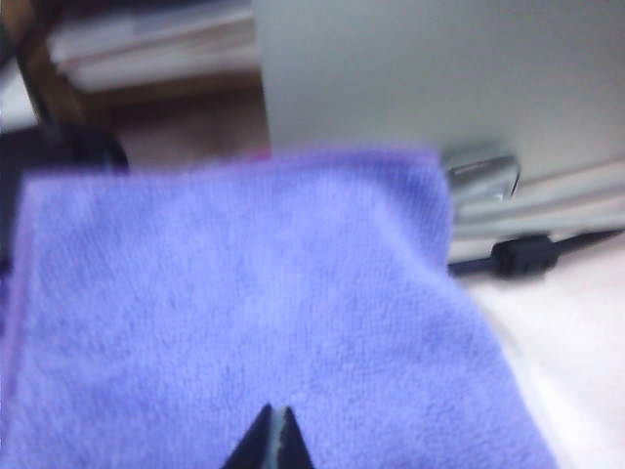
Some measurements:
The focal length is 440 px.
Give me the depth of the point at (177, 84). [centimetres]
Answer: 18.8 cm
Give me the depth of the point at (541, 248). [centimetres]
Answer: 16.9 cm
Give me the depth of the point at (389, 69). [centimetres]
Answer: 14.9 cm
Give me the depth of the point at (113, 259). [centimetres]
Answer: 13.0 cm
